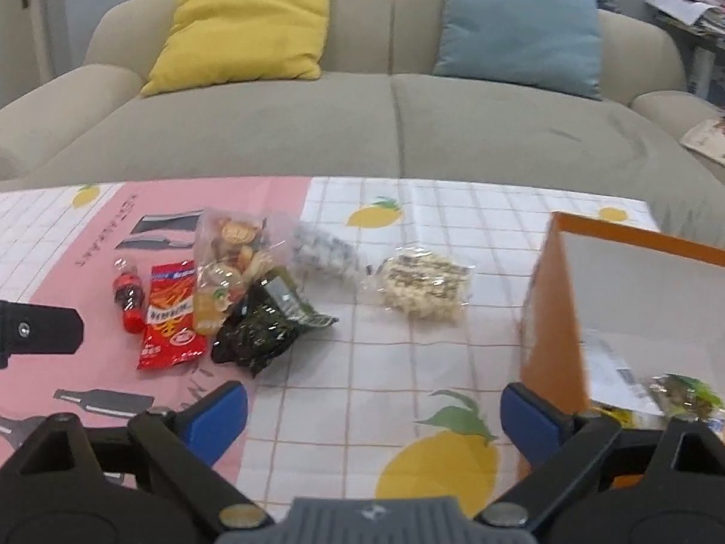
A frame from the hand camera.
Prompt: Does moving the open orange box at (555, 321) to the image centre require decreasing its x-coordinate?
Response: yes

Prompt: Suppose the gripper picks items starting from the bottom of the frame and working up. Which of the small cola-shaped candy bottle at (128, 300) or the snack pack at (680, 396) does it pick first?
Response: the snack pack

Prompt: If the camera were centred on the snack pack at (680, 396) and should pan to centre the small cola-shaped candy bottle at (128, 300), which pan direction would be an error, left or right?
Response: right

